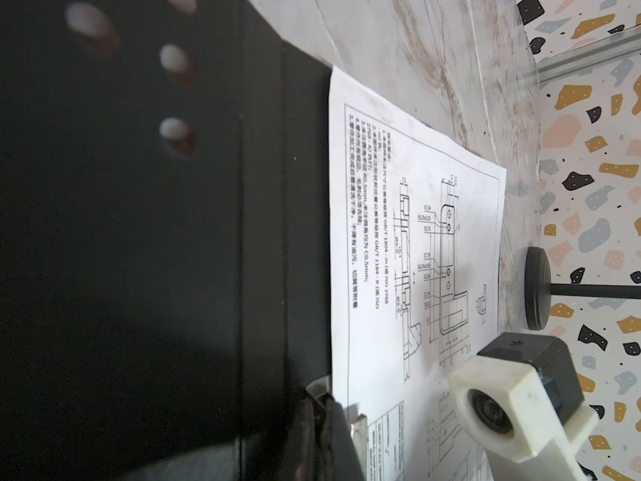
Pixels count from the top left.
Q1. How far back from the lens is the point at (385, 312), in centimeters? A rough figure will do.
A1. approximately 13 centimeters

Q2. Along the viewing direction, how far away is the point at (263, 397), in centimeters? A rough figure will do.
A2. approximately 8 centimeters

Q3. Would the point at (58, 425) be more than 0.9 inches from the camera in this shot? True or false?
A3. true

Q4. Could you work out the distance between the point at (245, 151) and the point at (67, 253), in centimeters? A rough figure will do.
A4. approximately 4 centimeters

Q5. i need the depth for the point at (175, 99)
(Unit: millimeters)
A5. approximately 69 millimeters

